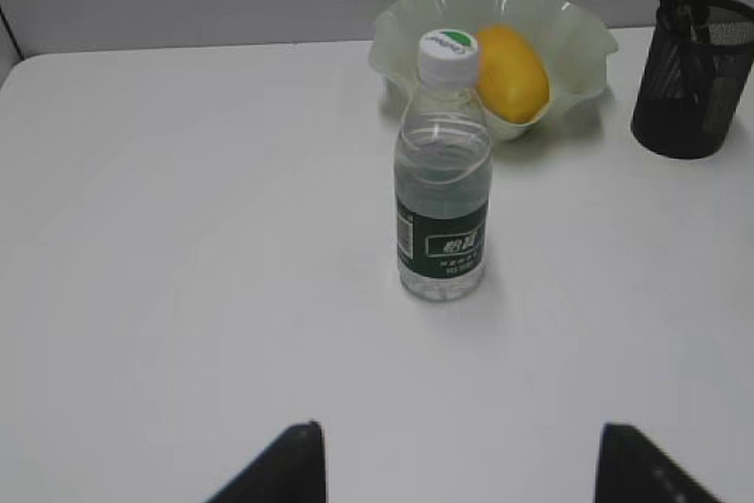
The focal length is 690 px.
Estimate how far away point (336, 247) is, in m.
0.493
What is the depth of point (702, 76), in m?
0.517
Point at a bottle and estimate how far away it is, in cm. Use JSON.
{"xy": [441, 158], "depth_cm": 38.2}
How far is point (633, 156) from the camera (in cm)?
57.1
